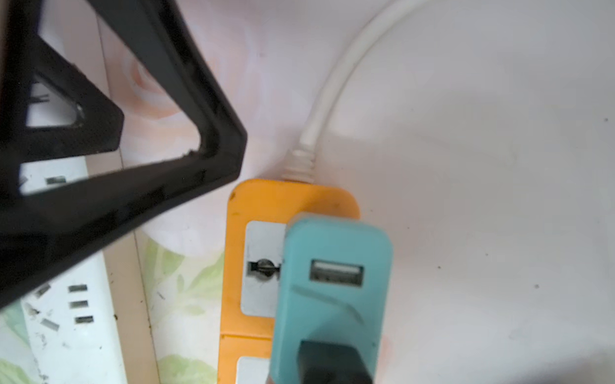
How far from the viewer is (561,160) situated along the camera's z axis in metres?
0.15

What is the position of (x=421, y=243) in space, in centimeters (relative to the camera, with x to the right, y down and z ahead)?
(5.3, 2.3, 15.3)

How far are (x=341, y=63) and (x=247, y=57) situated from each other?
4.1cm

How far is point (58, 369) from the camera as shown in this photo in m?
0.13

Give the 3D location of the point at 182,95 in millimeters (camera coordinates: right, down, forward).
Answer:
(-31, -22, 86)

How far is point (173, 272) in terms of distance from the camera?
0.16 m

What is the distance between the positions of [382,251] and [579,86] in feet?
0.41

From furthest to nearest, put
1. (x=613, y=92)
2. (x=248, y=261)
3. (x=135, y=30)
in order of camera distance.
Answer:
(x=613, y=92) → (x=248, y=261) → (x=135, y=30)

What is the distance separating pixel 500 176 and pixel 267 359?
4.93 inches

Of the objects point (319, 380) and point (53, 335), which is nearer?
point (319, 380)

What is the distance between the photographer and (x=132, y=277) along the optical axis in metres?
0.15

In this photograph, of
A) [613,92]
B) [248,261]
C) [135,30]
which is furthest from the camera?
[613,92]

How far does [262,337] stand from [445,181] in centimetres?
10.2

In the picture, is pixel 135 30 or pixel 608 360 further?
pixel 608 360

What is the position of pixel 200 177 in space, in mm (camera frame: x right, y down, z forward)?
(-31, -3, 97)

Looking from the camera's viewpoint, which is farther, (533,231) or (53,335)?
(533,231)

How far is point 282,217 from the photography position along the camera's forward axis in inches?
4.94

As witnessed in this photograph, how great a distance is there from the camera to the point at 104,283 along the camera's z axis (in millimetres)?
132

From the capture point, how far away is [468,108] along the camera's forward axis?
5.95 inches

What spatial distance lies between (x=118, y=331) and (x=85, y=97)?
0.289ft

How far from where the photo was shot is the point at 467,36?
150 millimetres

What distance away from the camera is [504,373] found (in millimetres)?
153
